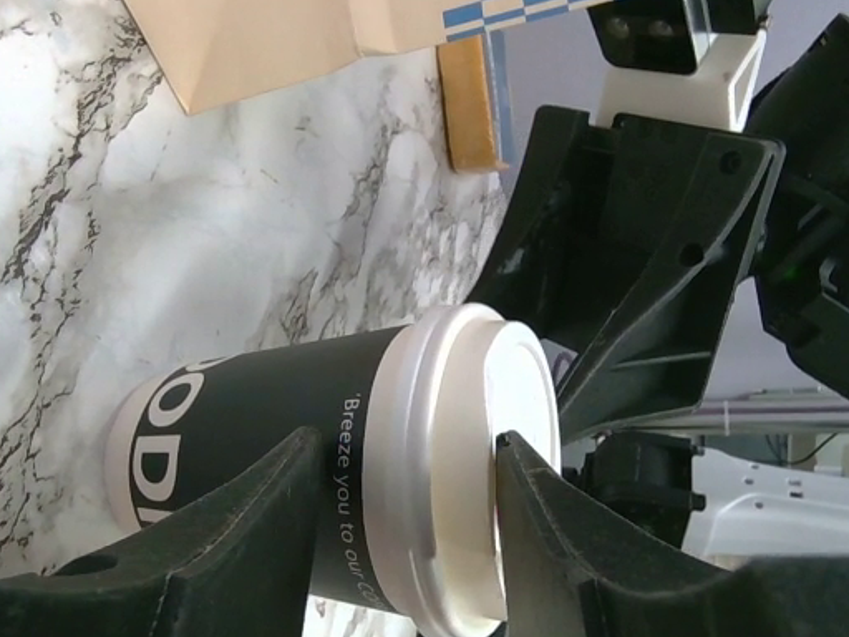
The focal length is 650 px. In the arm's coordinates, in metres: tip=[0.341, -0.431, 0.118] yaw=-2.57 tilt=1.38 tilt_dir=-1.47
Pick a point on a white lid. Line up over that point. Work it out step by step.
White lid: pixel (465, 377)
Where the gripper would land: (406, 443)
Gap right in the picture ≈ 0.001 m
Gap up in the picture ≈ 0.014 m
Picture right, in the arm's axes = (cos(yaw), sin(yaw)) = (cos(-2.57), sin(-2.57)) = (-0.841, -0.541)
Picture up, in the arm's axes = (-sin(yaw), cos(yaw)) = (0.541, -0.841)
Move = gap right × picture right + gap up × picture up = 0.001 × (-0.841, -0.541) + 0.014 × (0.541, -0.841) = (0.007, -0.012) m
Target = tip + move = (0.341, -0.431) + (0.007, -0.012) = (0.348, -0.443) m
Length of the move = √(0.007² + (-0.012)²) = 0.014 m
Already lined up (within 0.02 m)? 0.014 < 0.02, so yes
